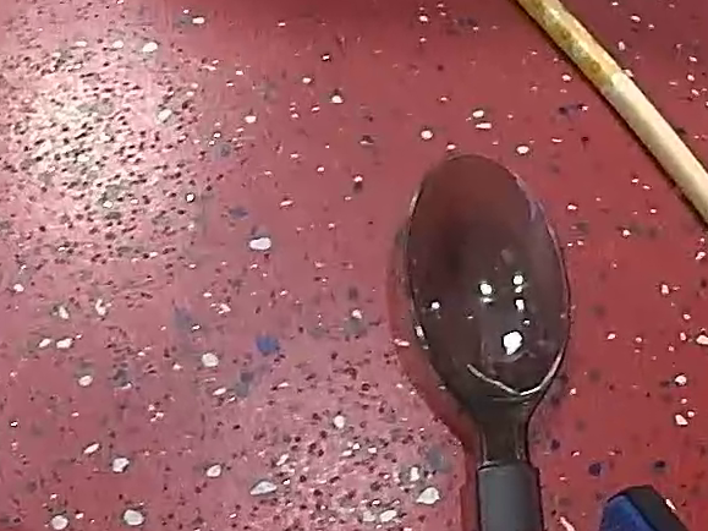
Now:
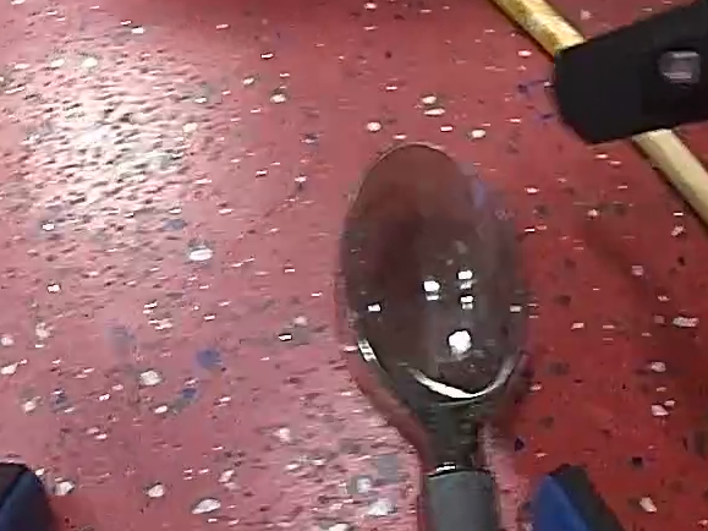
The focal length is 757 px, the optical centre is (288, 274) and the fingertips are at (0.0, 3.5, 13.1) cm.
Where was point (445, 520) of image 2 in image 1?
[493, 511]
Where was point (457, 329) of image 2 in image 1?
[510, 330]
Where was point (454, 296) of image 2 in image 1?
[507, 299]
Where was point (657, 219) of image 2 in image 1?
[682, 243]
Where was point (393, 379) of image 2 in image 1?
[446, 374]
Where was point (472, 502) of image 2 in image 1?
[518, 494]
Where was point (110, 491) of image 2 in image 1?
[167, 469]
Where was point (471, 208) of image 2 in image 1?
[527, 218]
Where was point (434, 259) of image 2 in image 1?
[486, 264]
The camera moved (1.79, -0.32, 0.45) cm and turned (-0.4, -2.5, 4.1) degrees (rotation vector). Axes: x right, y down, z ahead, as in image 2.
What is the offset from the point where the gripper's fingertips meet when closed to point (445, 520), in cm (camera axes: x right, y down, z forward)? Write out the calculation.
In image 1: (493, 511)
Lens distortion: large, but it mostly cancels out here
With the camera's turn undone = (493, 511) rotated by (0.4, 2.5, -4.1) degrees = (545, 492)
Shift in x = 545 - 445 = 100 px
Pixels from centre = 545 - 288 = 257 px
Depth = (focal length * move right - pixels from centre * move ahead) / shift = (757 * 1.79 - 257 * 0.45) / 100 = (1355.03 - 115.65) / 100 = 1239.38 / 100 = 12.4 cm
Right of the camera ≈ 2.7 cm
Down from the camera ≈ 4.2 cm
Offset = (right, down, depth) - fingertips = (2.7, 4.2, 12.4) - (0.0, 3.5, 13.1) = (2.7, 0.7, -0.7) cm
Would closing now pinch that exact spot? maybe
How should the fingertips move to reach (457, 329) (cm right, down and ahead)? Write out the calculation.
In image 1: (510, 330)
Lens distortion: small
With the camera's turn undone = (510, 330) rotated by (0.4, 2.5, -4.1) degrees = (550, 308)
Shift in x = 550 - 457 = 93 px
Pixels from centre = 550 - 288 = 262 px
Depth = (focal length * move right - pixels from centre * move ahead) / shift = (757 * 1.79 - 262 * 0.45) / 93 = (1355.03 - 117.9) / 93 = 1237.13 / 93 = 13.3 cm
Right of the camera = (x - centre x) * depth / focal length = (457 - 288) * 13.3 / 757 = 3.0 cm
Down from the camera = (y - centre y) * depth / focal length = (329 - 274) * 13.3 / 757 = 1.0 cm
Offset = (right, down, depth) - fingertips = (3.0, 1.0, 13.3) - (0.0, 3.5, 13.1) = (3.0, -2.5, 0.2) cm
Would closing now pinch that exact spot? no
